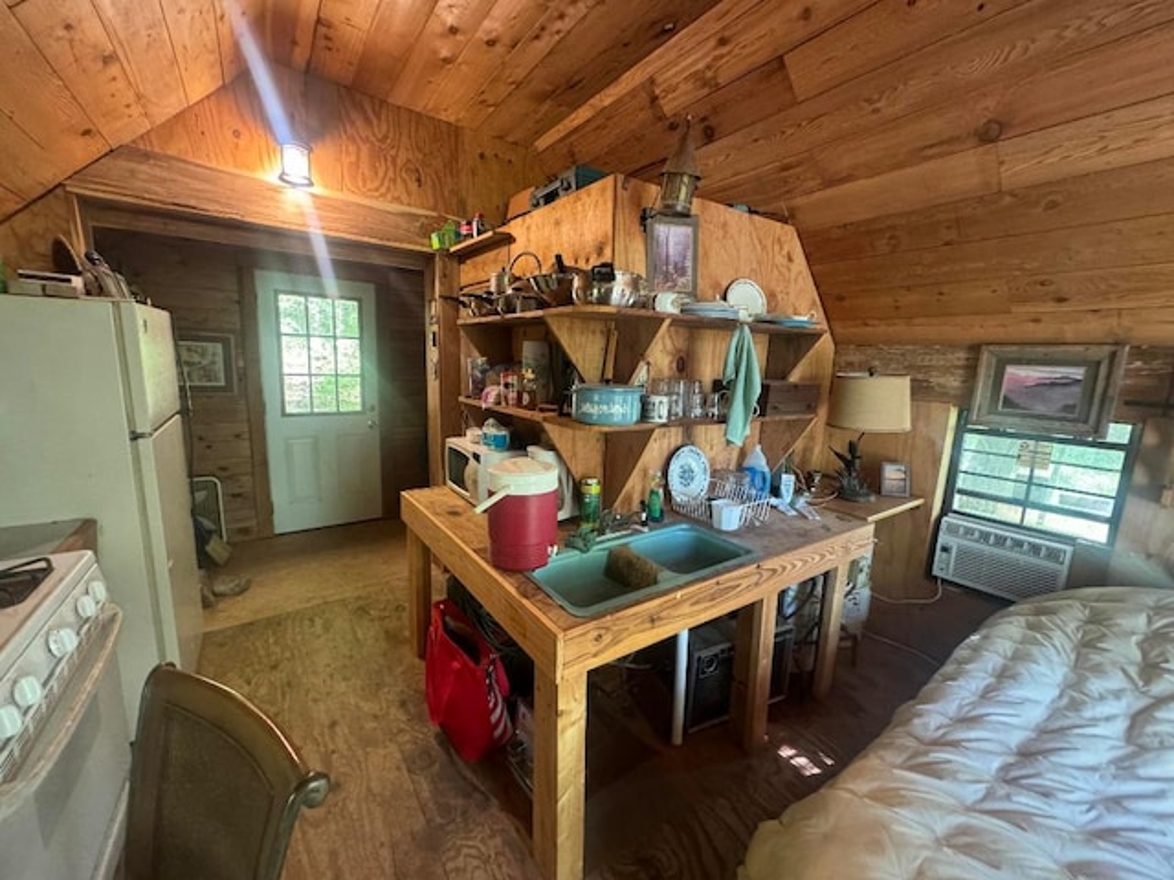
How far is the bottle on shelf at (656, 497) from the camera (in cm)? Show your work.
Edge pixels: (655, 471), (654, 523)
Real span ≈ 20.3 cm
Span in pixels = √((655 - 654)² + (523 - 471)²) = 52 px
Focal length ≈ 490 px
Depth = focal length × real span / span in pixels = 490 × 20.3 / 52 = 191.3 cm
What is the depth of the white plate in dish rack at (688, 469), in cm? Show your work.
Edge pixels: (687, 444), (687, 500)
Real span ≈ 23.7 cm
Span in pixels = 500 - 444 = 56 px
Depth = focal length × real span / span in pixels = 490 × 23.7 / 56 = 207.4 cm
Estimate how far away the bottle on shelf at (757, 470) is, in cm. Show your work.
Edge pixels: (749, 450), (767, 496)
Real span ≈ 21.8 cm
Span in pixels = √((767 - 749)² + (496 - 450)²) = 49 px
Depth = focal length × real span / span in pixels = 490 × 21.8 / 49 = 218.0 cm
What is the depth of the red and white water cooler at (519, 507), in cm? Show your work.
Edge pixels: (519, 456), (519, 573)
Real span ≈ 33.6 cm
Span in pixels = 573 - 456 = 117 px
Depth = focal length × real span / span in pixels = 490 × 33.6 / 117 = 140.7 cm
